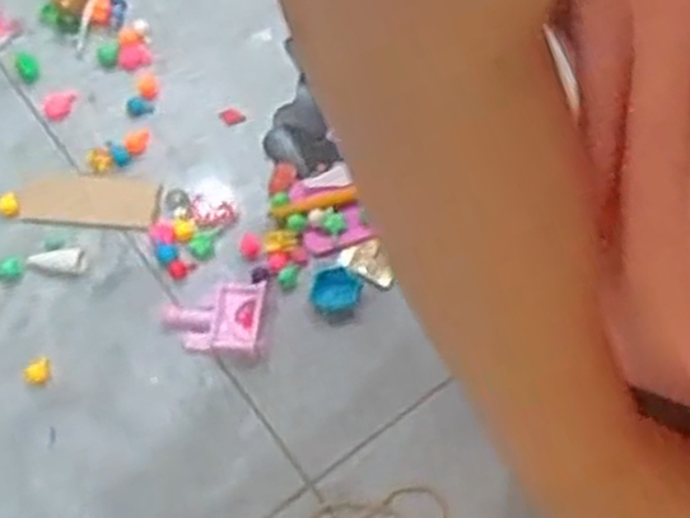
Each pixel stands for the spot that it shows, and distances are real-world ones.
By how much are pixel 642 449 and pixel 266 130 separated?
1.055 ft

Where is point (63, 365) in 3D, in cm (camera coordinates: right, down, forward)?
(-15.3, 6.0, 53.6)

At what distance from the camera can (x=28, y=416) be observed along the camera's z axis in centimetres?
52.4

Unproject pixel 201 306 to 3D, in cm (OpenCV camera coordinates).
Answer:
(-7.9, 2.7, 54.0)

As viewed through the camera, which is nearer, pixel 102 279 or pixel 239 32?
pixel 102 279

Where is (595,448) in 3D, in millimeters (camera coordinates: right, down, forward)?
(100, 76, 355)

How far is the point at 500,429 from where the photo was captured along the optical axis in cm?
34.4

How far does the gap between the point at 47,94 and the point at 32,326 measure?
0.155 metres

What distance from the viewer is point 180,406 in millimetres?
521

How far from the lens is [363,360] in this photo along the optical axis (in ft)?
1.736

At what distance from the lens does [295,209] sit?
21.79 inches

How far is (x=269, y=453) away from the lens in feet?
1.659

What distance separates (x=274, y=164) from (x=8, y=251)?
6.28 inches

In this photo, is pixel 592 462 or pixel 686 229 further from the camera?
pixel 592 462

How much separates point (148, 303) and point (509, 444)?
0.879 ft

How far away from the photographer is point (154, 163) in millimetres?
586

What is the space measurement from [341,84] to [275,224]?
311mm

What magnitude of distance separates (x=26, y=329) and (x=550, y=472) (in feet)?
1.066

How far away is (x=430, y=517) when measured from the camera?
1.572 feet

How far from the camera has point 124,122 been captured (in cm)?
59.9

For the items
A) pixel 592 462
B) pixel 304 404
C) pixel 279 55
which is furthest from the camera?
pixel 279 55

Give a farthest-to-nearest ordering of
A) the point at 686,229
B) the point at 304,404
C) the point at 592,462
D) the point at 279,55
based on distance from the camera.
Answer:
the point at 279,55, the point at 304,404, the point at 592,462, the point at 686,229

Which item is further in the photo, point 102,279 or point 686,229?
point 102,279
